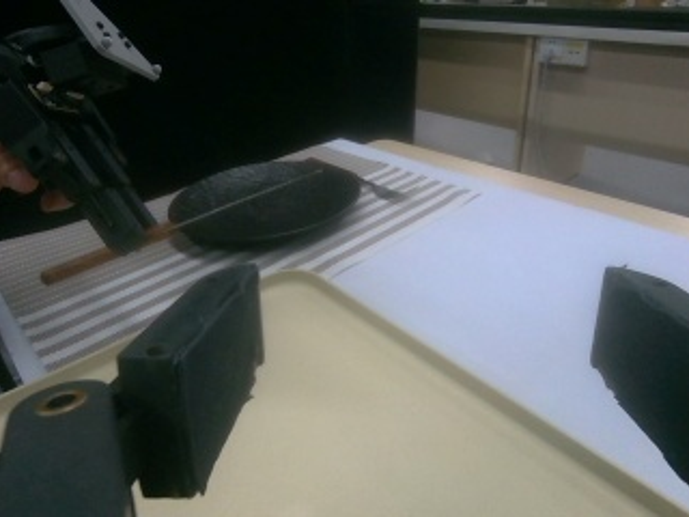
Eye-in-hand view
Range to point [29, 100]?

Close to 288 mm.

How far does the camera sit from point [26, 54]?

Estimated at 294 mm.

From the camera, how far is point [554, 121]?

Close to 1145 mm.

Which of these two is further from the camera: point [285, 257], point [39, 54]?

point [285, 257]

Give me the depth of point [448, 406].

I'd estimate 283 mm.

